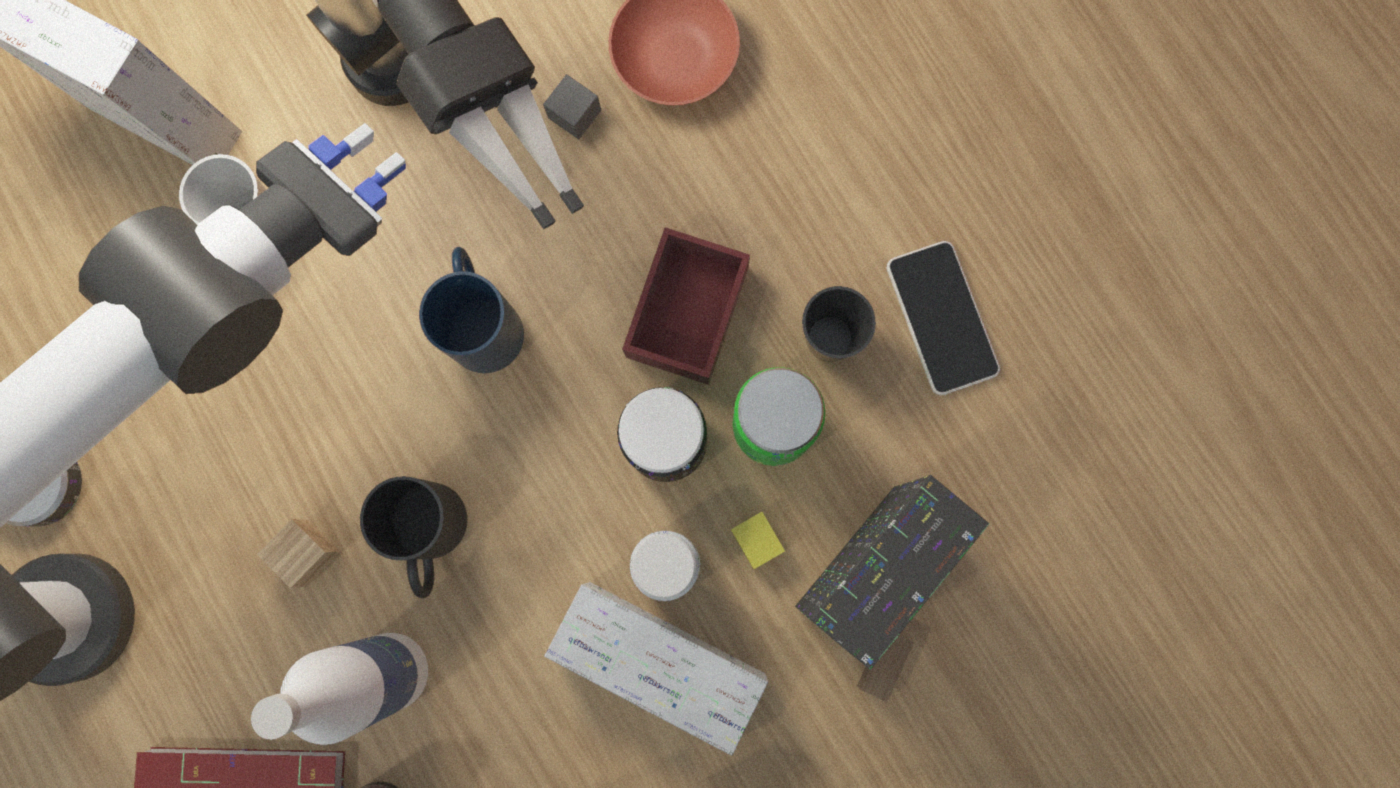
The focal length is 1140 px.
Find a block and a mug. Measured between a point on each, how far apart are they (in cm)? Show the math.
Block: at (298, 553), depth ≈ 109.1 cm
Mug: at (413, 524), depth ≈ 113.6 cm
Offset in the image plane ≈ 10.2 cm
Depth offset = 113.6 - 109.1 = 4.5 cm
Straight-line distance = √(offset in the image plane² + depth offset²) = √(10.2² + 4.5²) = 11.1 cm
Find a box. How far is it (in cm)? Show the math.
Location: (891, 567)
Edges: (832, 638), (952, 493)
Apparent size = √((952 - 832)² + (638 - 493)²) = 188 px
True size ≈ 15.5 cm
Distance = focal length · true size / apparent size = 1140 · 15.5 / 188 = 94.0 cm
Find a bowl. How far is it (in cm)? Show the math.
Location: (673, 48)
Edges: (609, 52), (738, 52)
Apparent size = 738 - 609 = 129 px
True size ≈ 13.3 cm
Distance = focal length · true size / apparent size = 1140 · 13.3 / 129 = 117.5 cm
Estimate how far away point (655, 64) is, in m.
1.196
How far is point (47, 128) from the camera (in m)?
1.200
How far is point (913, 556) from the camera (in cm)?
93.1
